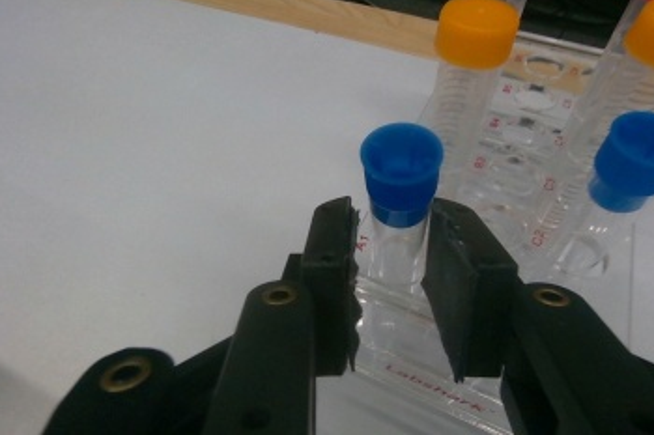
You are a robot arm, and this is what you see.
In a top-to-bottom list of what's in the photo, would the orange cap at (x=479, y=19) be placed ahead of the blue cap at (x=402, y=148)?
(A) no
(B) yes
(B) yes
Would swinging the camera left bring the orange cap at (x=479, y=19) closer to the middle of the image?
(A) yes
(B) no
(B) no
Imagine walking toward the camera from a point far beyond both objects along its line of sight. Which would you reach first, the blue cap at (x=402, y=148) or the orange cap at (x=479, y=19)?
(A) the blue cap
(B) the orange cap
(B) the orange cap
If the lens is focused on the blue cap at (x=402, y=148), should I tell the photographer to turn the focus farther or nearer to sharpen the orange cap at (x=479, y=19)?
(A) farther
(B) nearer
(A) farther
